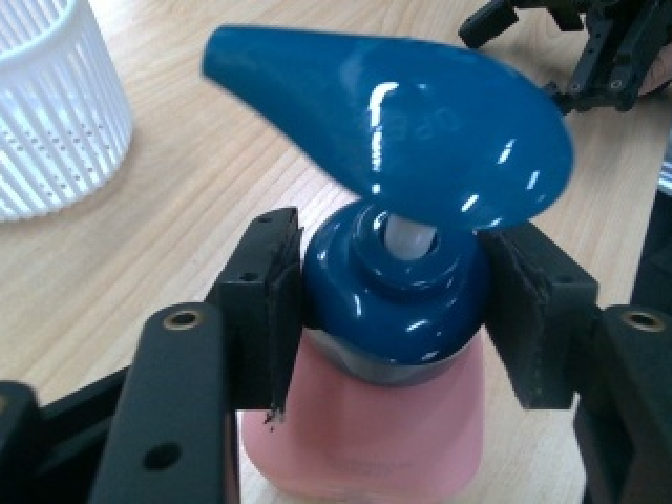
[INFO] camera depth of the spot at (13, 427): 54 mm
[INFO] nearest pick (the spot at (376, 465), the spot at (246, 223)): the spot at (376, 465)
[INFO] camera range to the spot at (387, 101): 56 mm
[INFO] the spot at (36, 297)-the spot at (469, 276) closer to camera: the spot at (469, 276)
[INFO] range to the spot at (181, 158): 273 mm
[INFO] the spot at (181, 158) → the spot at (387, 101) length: 240 mm
